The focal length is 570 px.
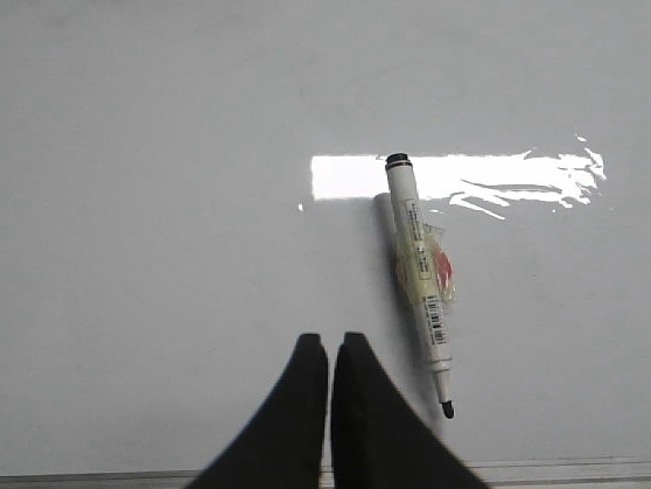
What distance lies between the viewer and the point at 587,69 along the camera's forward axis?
382 mm

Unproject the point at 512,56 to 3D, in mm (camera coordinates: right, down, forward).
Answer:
(126, -126, 380)

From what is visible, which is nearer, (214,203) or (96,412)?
(96,412)

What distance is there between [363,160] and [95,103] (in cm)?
16.3

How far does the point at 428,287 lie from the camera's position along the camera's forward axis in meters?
0.293

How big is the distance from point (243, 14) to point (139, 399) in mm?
244

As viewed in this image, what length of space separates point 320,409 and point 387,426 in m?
0.011

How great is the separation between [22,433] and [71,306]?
2.42 inches

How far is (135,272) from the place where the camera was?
1.012 feet

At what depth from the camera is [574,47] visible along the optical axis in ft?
1.271

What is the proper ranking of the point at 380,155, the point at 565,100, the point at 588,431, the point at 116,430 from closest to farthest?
the point at 116,430 < the point at 588,431 < the point at 380,155 < the point at 565,100

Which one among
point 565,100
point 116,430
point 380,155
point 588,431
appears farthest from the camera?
point 565,100

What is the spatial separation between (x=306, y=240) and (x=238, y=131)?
0.264 ft

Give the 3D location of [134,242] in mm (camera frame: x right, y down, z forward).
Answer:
(-103, -1, 314)

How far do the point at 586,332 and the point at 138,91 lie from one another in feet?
0.964

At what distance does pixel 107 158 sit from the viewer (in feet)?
1.079

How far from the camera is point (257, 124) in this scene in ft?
1.135

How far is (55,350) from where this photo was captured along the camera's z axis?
0.957 feet

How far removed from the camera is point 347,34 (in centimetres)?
37.4

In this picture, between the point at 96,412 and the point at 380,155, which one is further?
the point at 380,155

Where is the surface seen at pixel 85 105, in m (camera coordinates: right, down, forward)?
(-0.141, -0.082, 0.339)

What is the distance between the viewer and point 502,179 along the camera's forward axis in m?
0.349

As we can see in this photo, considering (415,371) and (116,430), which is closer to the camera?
(116,430)
